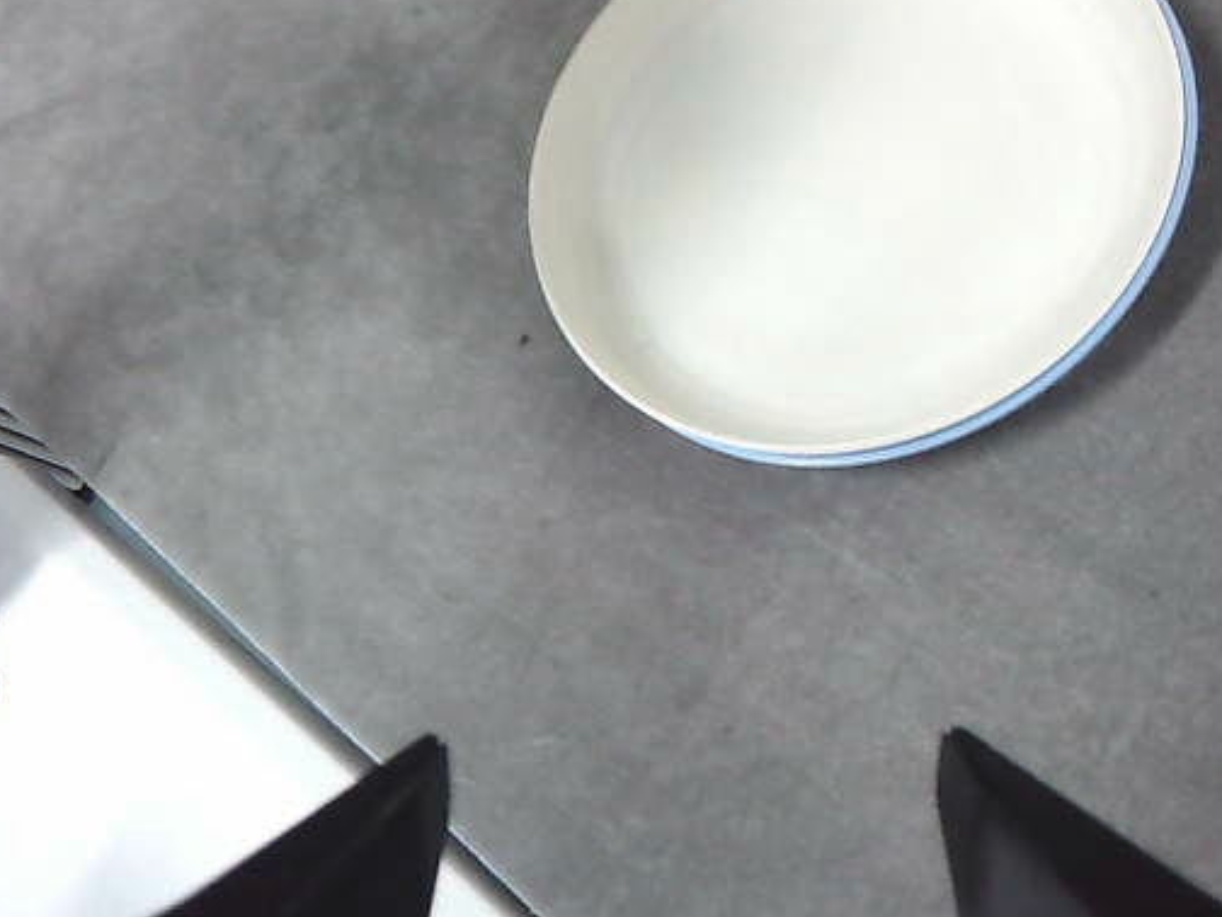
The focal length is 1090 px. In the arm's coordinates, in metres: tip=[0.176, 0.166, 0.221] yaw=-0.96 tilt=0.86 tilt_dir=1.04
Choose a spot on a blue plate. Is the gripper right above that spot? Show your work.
Blue plate: pixel (912, 195)
Going straight down, the gripper lands at: (1014, 879)
Offset right in the picture ≈ -0.007 m
Offset up in the picture ≈ 0.209 m
Picture right, in the arm's axes = (cos(yaw), sin(yaw)) = (cos(-0.96), sin(-0.96)) = (0.574, -0.819)
Picture up, in the arm's axes = (-sin(yaw), cos(yaw)) = (0.819, 0.574)
Move = offset right × picture right + offset up × picture up = -0.007 × (0.574, -0.819) + 0.209 × (0.819, 0.574) = (0.167, 0.126) m
Target = tip + move = (0.176, 0.166) + (0.167, 0.126) = (0.343, 0.292) m
Length of the move = √(0.167² + 0.126²) = 0.209 m
Lined up (within 0.02 m)? 0.209 ≥ 0.02, so no
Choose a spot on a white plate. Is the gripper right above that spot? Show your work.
White plate: pixel (861, 171)
Going straight down, the gripper lands at: (1014, 879)
Offset right in the picture ≈ -0.023 m
Offset up in the picture ≈ 0.223 m
Picture right, in the arm's axes = (cos(yaw), sin(yaw)) = (cos(-0.96), sin(-0.96)) = (0.574, -0.819)
Picture up, in the arm's axes = (-sin(yaw), cos(yaw)) = (0.819, 0.574)
Move = offset right × picture right + offset up × picture up = -0.023 × (0.574, -0.819) + 0.223 × (0.819, 0.574) = (0.169, 0.147) m
Target = tip + move = (0.176, 0.166) + (0.169, 0.147) = (0.345, 0.313) m
Length of the move = √(0.169² + 0.147²) = 0.224 m
Lined up (within 0.02 m)? 0.224 ≥ 0.02, so no
